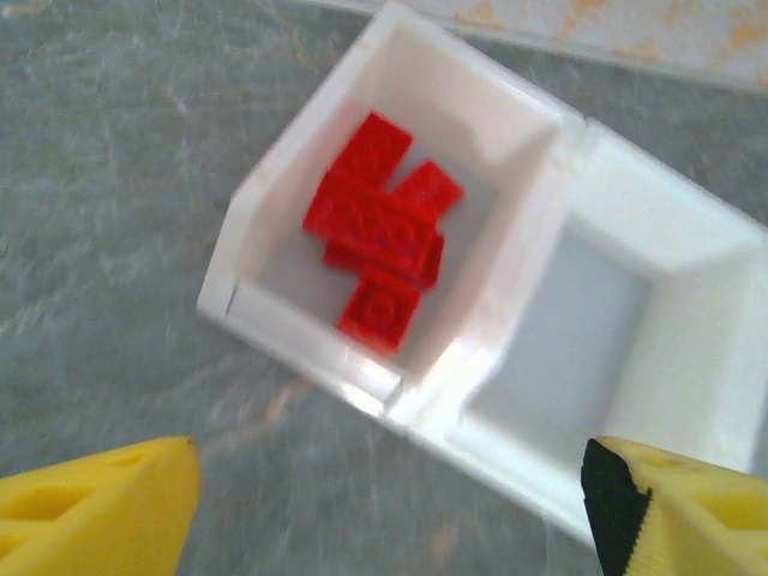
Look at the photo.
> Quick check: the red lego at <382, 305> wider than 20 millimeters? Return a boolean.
True
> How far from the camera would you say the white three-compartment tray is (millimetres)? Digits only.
304
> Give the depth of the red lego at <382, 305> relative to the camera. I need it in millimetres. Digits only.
233
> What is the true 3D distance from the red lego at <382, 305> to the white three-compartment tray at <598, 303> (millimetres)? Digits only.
157
